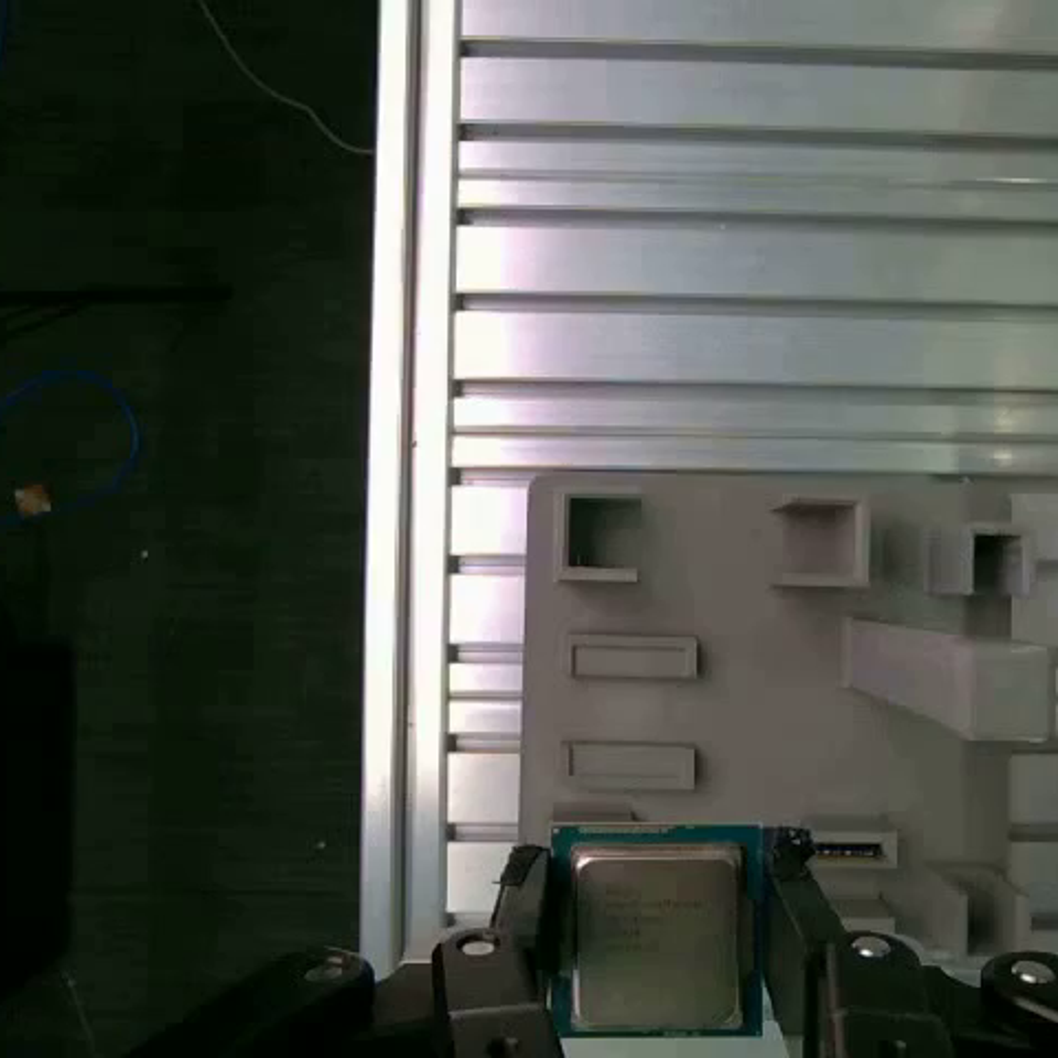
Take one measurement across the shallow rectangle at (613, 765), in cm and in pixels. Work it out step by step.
Actual span ≈ 4.1 cm
Endpoints: (565, 765), (693, 765)
Span in the image = 693 - 565 = 128 px
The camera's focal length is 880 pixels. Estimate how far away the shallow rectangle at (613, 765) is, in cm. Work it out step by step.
Distance from the camera = focal length × actual span / span in the image = 880 × 4.1 / 128 = 28.2 cm
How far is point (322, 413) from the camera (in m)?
1.131
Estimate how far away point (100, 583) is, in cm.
112.6
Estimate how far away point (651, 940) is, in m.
0.146
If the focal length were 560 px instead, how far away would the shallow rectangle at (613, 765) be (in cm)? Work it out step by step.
Distance from the camera = focal length × actual span / span in the image = 560 × 4.1 / 128 = 17.9 cm
